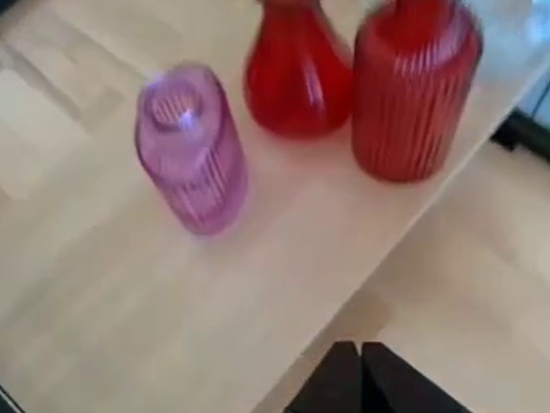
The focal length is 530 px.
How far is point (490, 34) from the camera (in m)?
0.291
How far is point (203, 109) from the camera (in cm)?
24.7
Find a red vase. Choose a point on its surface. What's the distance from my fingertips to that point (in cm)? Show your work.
Where the fingertips would meet: at (360, 368), depth ≈ 10.9 cm
Red vase: at (418, 41), depth ≈ 21.5 cm
Ahead = object depth − fingertip depth = 21.5 − 10.9 = 10.6 cm
Right of the fingertips ≈ 3.4 cm
Down from the fingertips ≈ -11.6 cm
Total distance = √(ahead² + right² + down²) = √(10.6² + 3.4² + (-11.6)²) = 16.1 cm
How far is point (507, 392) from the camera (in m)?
0.410
